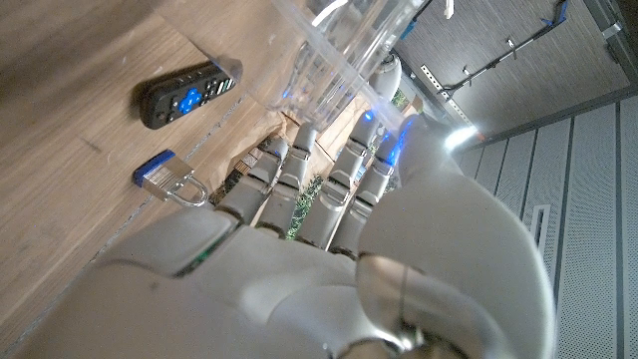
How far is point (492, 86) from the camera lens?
5.634 feet

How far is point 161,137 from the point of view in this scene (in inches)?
10.11

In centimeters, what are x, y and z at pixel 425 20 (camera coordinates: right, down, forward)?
(75.9, -114.6, 164.7)

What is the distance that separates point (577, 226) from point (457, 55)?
1282 mm

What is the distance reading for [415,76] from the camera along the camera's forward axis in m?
1.995

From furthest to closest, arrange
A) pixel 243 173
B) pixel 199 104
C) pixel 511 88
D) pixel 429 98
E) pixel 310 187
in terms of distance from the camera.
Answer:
pixel 429 98, pixel 511 88, pixel 310 187, pixel 243 173, pixel 199 104

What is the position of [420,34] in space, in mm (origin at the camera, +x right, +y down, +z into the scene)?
(759, -1104, 1732)

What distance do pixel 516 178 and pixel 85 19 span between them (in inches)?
86.81

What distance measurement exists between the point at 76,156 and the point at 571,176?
2105 millimetres

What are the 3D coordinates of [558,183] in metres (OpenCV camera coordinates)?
(1.493, -0.018, 1.402)

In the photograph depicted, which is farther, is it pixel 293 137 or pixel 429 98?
pixel 429 98

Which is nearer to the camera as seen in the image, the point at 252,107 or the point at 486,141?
the point at 252,107

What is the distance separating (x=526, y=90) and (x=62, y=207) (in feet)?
7.638

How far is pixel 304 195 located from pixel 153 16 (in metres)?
0.586

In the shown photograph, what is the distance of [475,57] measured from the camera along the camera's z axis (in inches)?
64.46

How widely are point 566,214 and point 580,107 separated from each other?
79.7cm

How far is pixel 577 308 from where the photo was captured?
101.7cm

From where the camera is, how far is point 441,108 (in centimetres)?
208.2

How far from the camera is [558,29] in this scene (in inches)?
51.77

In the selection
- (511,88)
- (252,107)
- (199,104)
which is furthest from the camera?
(511,88)

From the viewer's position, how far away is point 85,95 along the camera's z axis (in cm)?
14.2

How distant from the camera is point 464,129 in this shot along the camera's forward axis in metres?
2.095

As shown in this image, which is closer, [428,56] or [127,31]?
[127,31]
